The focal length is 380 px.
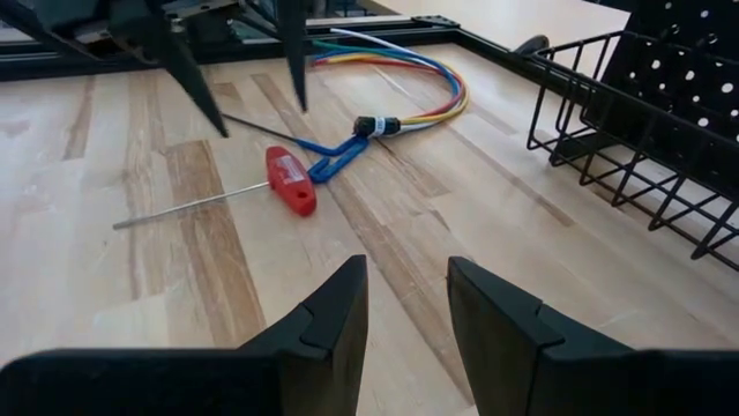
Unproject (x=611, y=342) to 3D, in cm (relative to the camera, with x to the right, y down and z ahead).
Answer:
(3.9, 2.2, 6.1)

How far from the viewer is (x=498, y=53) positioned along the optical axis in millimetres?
534

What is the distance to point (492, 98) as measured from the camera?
43.3cm

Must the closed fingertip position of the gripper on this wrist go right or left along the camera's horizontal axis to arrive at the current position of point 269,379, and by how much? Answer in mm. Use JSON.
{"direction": "left", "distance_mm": 20}

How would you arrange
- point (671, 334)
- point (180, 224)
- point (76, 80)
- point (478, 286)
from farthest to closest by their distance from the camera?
point (76, 80) → point (180, 224) → point (671, 334) → point (478, 286)

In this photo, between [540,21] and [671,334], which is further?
[540,21]

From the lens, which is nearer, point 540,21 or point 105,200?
point 105,200

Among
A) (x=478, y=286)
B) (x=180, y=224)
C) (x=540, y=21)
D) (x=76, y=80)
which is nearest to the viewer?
(x=478, y=286)

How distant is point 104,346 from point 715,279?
13.61 inches

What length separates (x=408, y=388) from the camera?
0.17 m

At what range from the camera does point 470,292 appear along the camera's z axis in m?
0.09

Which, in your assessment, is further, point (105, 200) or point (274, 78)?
point (274, 78)

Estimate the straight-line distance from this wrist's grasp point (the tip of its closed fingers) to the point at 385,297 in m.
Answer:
0.10

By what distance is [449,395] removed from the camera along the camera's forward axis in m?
0.17

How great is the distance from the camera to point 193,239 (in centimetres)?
22.8

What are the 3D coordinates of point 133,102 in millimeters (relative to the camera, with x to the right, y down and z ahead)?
(-238, -106, 363)

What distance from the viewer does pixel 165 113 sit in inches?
13.75

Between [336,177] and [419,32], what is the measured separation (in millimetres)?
389

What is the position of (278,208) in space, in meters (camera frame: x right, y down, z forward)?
(-0.066, -0.001, 0.257)

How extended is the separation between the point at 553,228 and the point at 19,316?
1.024 feet

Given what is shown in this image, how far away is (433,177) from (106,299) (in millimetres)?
227

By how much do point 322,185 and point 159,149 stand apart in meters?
0.14

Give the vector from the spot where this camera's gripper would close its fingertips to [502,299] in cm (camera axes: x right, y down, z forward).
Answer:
(1.5, 0.0, -3.3)

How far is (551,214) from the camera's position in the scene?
272 millimetres

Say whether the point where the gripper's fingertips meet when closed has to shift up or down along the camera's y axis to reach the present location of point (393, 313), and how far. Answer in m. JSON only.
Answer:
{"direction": "down", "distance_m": 0.036}

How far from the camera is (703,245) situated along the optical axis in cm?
24.1

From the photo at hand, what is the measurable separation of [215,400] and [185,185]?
0.872ft
